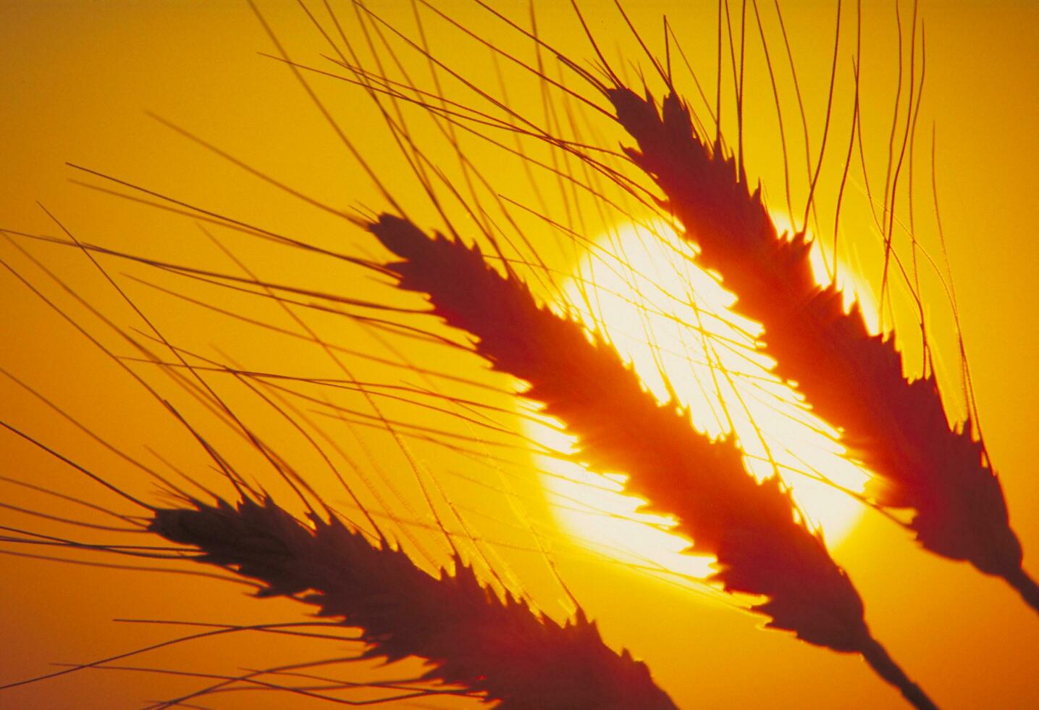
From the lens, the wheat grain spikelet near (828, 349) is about 12.3 cm away.
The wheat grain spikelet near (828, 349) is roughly 1.4 cm across.
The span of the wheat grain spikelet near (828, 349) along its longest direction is 9.5 cm.
